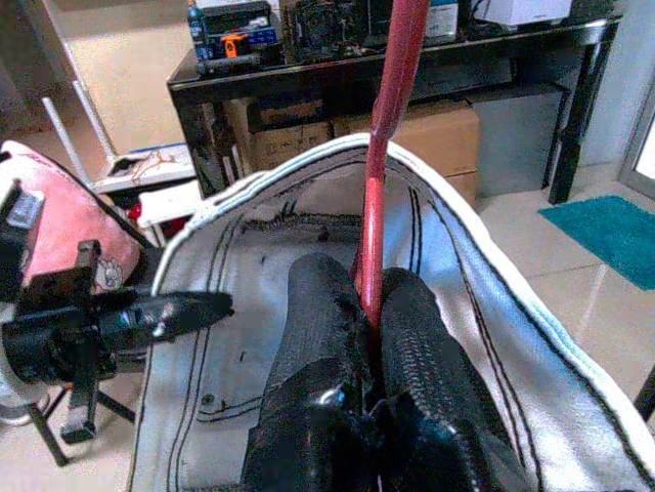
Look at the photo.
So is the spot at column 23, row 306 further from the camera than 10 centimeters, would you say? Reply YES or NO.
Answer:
YES.
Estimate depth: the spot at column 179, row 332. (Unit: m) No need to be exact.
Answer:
0.23 meters from the camera.
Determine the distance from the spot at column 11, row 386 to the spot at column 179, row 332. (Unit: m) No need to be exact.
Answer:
That's roughly 0.10 meters.
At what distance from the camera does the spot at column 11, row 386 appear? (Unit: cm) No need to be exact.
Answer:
Its depth is about 23 centimeters.
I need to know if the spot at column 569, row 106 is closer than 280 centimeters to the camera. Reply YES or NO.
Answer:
YES.
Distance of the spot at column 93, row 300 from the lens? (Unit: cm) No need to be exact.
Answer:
25 centimeters.
